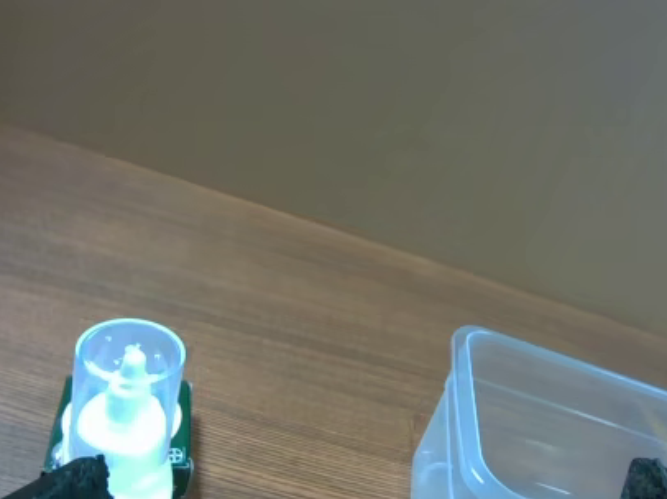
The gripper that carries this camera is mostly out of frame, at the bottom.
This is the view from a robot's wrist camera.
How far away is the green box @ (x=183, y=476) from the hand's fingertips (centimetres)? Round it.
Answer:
20
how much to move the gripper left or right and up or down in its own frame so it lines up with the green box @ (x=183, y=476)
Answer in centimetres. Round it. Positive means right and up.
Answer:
(-9, -12)
